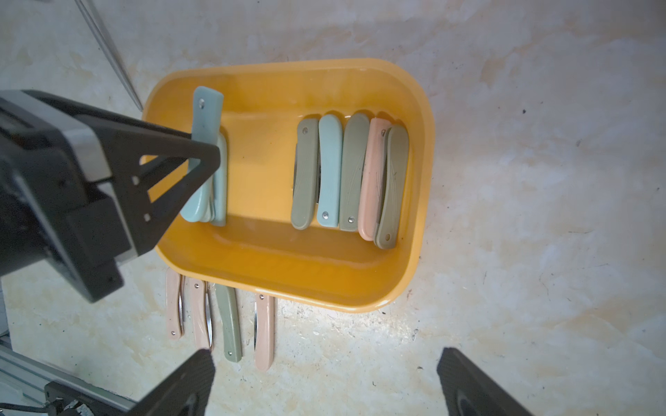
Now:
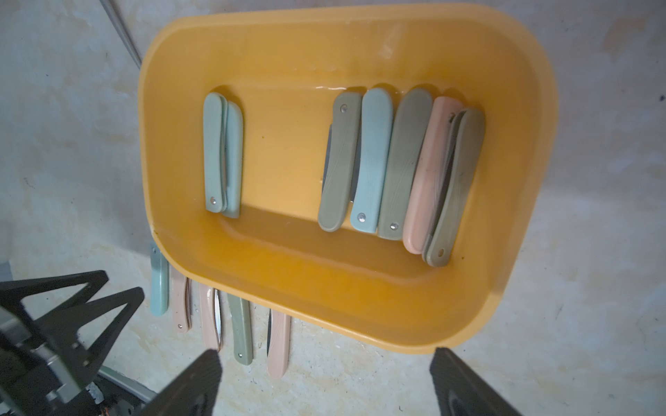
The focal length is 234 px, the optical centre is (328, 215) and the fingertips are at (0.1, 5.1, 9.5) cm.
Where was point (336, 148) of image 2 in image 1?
[302, 161]
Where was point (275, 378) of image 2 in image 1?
[263, 371]
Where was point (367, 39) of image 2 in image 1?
[314, 81]
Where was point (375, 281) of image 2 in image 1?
[342, 268]
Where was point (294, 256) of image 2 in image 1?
[273, 254]
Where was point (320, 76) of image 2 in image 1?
[285, 108]
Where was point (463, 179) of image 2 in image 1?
[397, 177]
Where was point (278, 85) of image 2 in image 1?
[254, 116]
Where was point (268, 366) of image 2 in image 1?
[256, 360]
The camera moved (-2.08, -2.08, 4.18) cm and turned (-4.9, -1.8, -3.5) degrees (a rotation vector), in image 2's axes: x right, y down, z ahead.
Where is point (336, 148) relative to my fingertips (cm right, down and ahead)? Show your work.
Match in image 1: (302, 161)
Lens distortion: small
Corrected for the turn = (302, 161) rotated by (4.9, 1.8, 3.5) degrees = (313, 138)
Disparity in x = 313 - 336 = -23 px
Pixels from centre = 313 - 328 = -15 px
Depth = (focal length * move right - pixels from centre * move ahead) / disparity = (234 * (-2.08) - (-15) * 4.18) / (-23) = (-486.72 - (-62.7)) / (-23) = -424.02 / (-23) = 18.4 cm
Right of the camera: about 0.6 cm
Down from the camera: about -5.0 cm
Offset = (right, down, depth) - fingertips = (0.6, -5.0, 18.4) - (0.1, 5.1, 9.5) = (0.5, -10.1, 8.9) cm
Is that point where the fingertips would close? no
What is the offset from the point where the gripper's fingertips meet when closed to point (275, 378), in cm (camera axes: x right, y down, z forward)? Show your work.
Match in image 1: (263, 371)
Lens distortion: small
Corrected for the turn = (263, 371) rotated by (4.9, 1.8, 3.5) degrees = (266, 339)
Disparity in y = 339 - 378 = -39 px
Pixels from centre = 339 - 215 = 124 px
Depth = (focal length * move down - pixels from centre * move ahead) / disparity = (234 * (-2.08) - 124 * 4.18) / (-39) = (-486.72 - 518.32) / (-39) = -1005.04 / (-39) = 25.8 cm
Right of the camera: about -5.8 cm
Down from the camera: about 16.6 cm
Offset = (right, down, depth) - fingertips = (-5.8, 16.6, 25.8) - (0.1, 5.1, 9.5) = (-5.9, 11.5, 16.3) cm
Is that point where the fingertips would close? no
